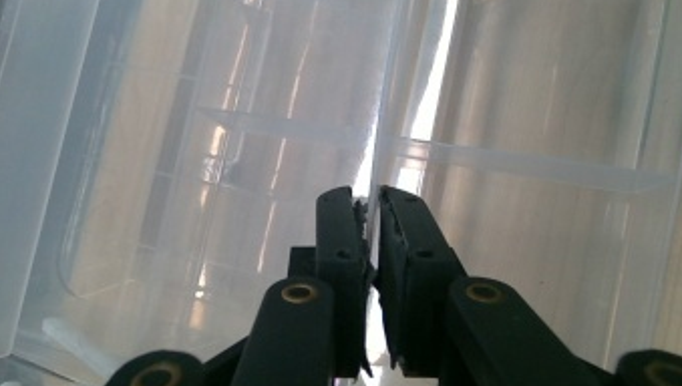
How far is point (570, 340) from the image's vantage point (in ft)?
0.827

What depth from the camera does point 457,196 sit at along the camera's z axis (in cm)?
27.7

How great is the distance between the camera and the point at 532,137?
27.1 cm

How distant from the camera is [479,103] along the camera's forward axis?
281 mm

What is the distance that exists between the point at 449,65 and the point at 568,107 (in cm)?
7.6

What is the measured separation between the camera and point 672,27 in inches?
10.20

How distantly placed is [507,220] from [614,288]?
0.220 ft

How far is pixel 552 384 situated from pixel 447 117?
24.6cm

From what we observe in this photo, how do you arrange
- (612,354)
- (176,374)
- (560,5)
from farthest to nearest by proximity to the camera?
(560,5), (612,354), (176,374)

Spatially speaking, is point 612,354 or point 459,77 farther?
point 459,77

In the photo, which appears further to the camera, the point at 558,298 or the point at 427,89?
the point at 427,89

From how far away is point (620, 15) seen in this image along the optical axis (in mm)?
266

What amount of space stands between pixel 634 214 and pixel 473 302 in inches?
9.12

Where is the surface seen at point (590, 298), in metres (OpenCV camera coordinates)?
(0.141, 0.060, 0.252)

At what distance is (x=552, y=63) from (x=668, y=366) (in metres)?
0.252

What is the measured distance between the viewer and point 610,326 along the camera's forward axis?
0.248 m

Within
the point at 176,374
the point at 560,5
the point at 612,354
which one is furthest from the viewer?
the point at 560,5

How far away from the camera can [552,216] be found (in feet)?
0.861

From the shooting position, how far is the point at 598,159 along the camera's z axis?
26.0cm

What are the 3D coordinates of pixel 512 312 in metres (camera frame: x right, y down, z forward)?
(0.026, 0.018, 0.068)

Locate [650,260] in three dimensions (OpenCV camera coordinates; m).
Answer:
(0.171, 0.037, 0.247)

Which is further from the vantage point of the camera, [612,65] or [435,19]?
[435,19]
